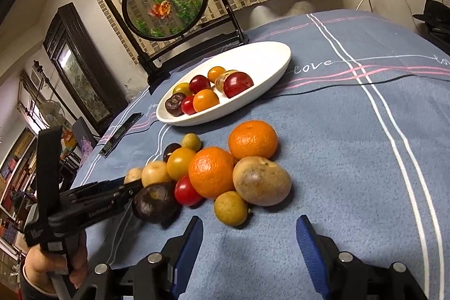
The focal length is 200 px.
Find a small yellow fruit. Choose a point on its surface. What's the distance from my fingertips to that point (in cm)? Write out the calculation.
Where the fingertips would meet: at (252, 224), depth ≈ 12.9 cm
Small yellow fruit: at (231, 208), depth ≈ 13.7 cm
Ahead = object depth - fingertip depth = 13.7 - 12.9 = 0.8 cm
Right of the fingertips ≈ -1.5 cm
Down from the fingertips ≈ -1.0 cm
Distance = sqrt(ahead^2 + right^2 + down^2) = sqrt(0.8^2 + (-1.5)^2 + (-1.0)^2) = 2.0 cm
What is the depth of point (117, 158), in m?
0.34
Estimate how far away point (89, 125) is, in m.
1.51
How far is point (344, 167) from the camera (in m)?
0.14
